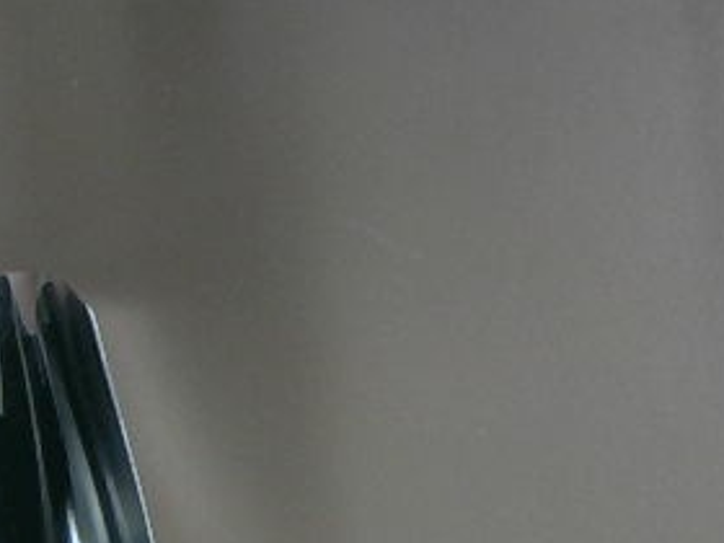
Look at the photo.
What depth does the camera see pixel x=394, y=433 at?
33.0 centimetres.

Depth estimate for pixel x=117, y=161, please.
34.1 centimetres.

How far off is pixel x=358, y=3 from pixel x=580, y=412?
12.7 centimetres.

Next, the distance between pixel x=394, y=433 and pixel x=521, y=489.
3.9 centimetres.

